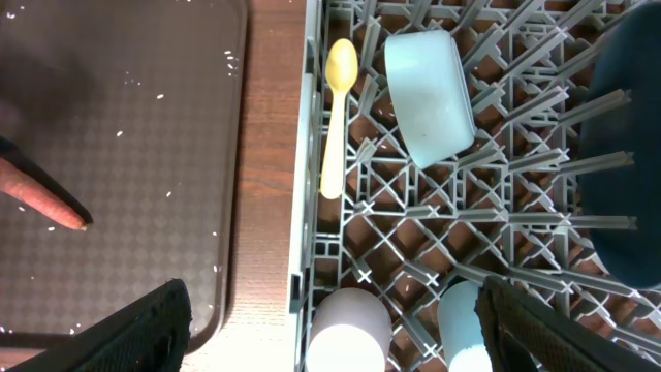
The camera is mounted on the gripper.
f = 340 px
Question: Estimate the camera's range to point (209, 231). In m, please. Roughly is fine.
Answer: 0.35 metres

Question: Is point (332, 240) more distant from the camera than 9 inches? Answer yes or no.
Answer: Yes

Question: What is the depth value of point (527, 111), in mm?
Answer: 320 millimetres

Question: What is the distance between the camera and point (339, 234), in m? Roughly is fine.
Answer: 0.34 metres

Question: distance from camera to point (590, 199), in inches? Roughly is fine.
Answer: 13 inches

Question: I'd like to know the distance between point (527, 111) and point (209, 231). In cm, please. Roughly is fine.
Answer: 34 centimetres

